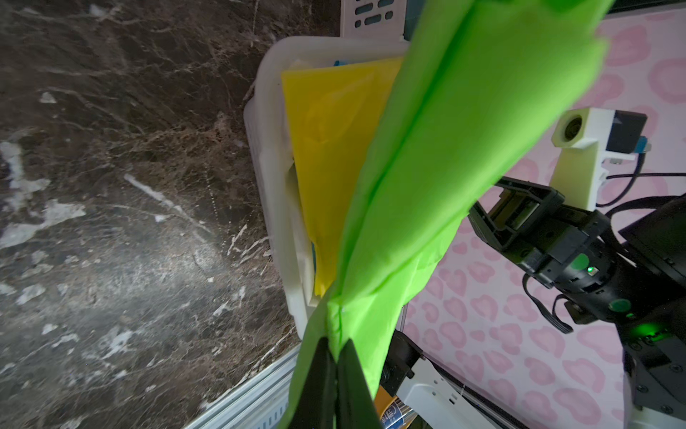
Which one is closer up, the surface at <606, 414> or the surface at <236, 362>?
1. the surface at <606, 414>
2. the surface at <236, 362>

2

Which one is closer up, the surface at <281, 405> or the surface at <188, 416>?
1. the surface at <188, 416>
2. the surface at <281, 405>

1

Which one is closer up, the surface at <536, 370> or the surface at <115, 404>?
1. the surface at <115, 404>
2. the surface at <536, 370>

1

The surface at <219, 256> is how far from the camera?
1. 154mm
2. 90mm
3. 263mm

3

